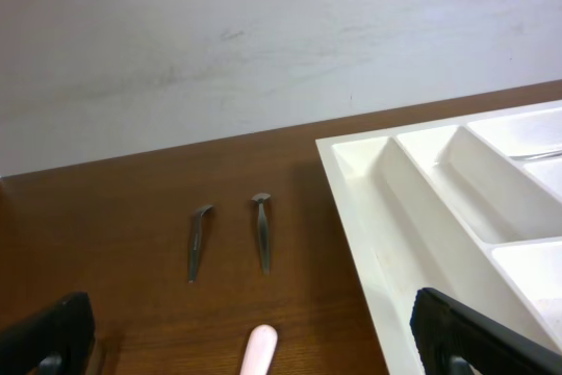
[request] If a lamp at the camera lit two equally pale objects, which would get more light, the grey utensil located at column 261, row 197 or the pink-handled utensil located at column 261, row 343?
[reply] the pink-handled utensil
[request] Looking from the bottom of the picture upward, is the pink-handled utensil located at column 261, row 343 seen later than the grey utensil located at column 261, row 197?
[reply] no
